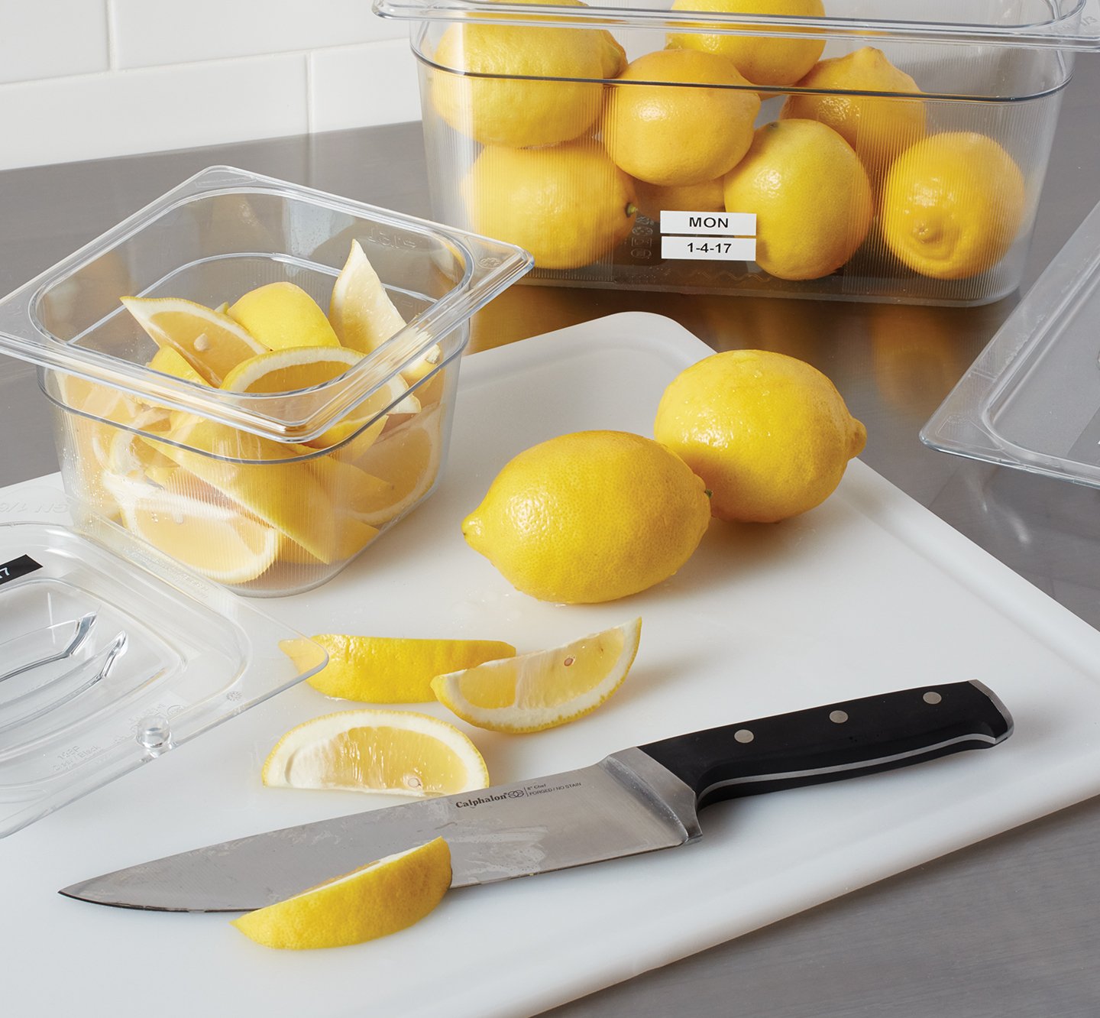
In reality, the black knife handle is 2.4 centimeters wide.
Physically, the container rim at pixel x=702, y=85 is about 28.3 centimeters in length.
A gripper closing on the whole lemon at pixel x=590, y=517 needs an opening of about 6.1 centimeters.
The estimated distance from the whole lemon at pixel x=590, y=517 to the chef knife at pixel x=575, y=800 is 11.0 centimeters.
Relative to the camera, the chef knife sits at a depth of 63.7 centimeters.
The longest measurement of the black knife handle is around 11.4 centimeters.
